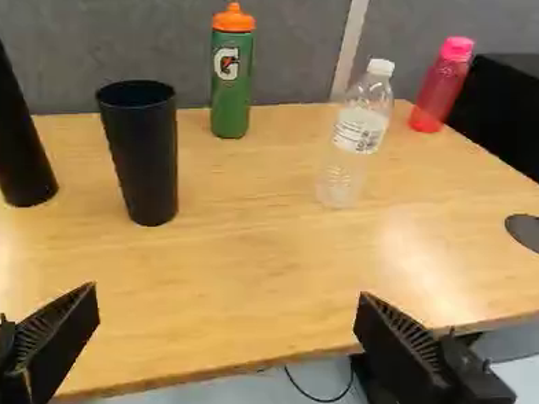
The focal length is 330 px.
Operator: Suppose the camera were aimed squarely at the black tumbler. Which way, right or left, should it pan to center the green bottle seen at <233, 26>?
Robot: right
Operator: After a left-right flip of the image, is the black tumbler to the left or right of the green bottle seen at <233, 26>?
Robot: right
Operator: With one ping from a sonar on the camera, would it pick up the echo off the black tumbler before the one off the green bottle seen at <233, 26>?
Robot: yes
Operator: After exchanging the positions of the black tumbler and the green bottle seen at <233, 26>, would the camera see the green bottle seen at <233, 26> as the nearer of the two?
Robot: yes
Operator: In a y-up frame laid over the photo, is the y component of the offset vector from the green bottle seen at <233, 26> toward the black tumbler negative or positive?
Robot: negative
